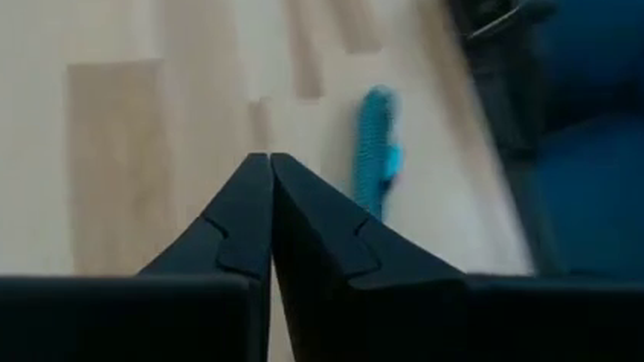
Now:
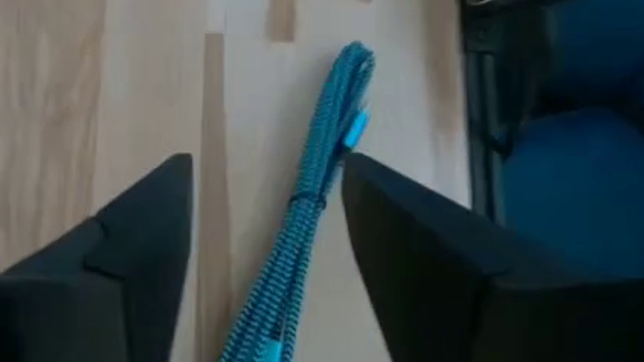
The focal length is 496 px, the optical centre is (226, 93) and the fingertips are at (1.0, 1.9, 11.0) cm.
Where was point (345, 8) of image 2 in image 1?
[360, 60]
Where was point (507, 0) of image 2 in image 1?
[496, 28]
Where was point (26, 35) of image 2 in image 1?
[103, 132]
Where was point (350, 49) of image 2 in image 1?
[373, 93]
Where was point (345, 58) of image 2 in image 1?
[371, 101]
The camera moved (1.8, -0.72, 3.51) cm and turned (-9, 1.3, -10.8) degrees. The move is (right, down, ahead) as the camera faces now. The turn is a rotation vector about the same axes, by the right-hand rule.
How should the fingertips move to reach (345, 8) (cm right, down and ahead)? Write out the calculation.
Same point in image 1: (360, 60)
Lens distortion: small
Without the rotation = (360, 60) rotated by (9, -1.3, 10.8) degrees = (362, 6)
Parallax in x = 362 - 345 = 17 px
Pixels from centre = 362 - 226 = 136 px
Depth = (focal length × move right - pixels from centre × move ahead) / parallax = (496 × 1.8 - 136 × 3.51) / 17 = (892.8 - 477.36) / 17 = 415.44 / 17 = 24.4 cm
Right of the camera = (x - centre x) × depth / focal length = (345 - 226) × 24.4 / 496 = 5.9 cm
Down from the camera = (y - centre y) × depth / focal length = (8 - 93) × 24.4 / 496 = -4.2 cm
Offset = (right, down, depth) - fingertips = (5.9, -4.2, 24.4) - (1.0, 1.9, 11.0) = (4.9, -6.1, 13.4) cm
Between the fingers? no
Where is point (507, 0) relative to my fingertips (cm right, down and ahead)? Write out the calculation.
Same point in image 1: (496, 28)
Lens distortion: small
Without the rotation = (496, 28) rotated by (9, -1.3, 10.8) degrees = (503, 1)
Parallax in x = 503 - 507 = -4 px, too small to triangulate
Depth ≈ 24.3 cm
Right of the camera = (x - centre x) × depth / focal length = (507 - 226) × 24.3 / 496 = 13.8 cm
Down from the camera = (y - centre y) × depth / focal length = (0 - 93) × 24.3 / 496 = -4.6 cm
Offset = (right, down, depth) - fingertips = (13.8, -4.6, 24.3) - (1.0, 1.9, 11.0) = (12.8, -6.5, 13.3) cm
Between the fingers? no
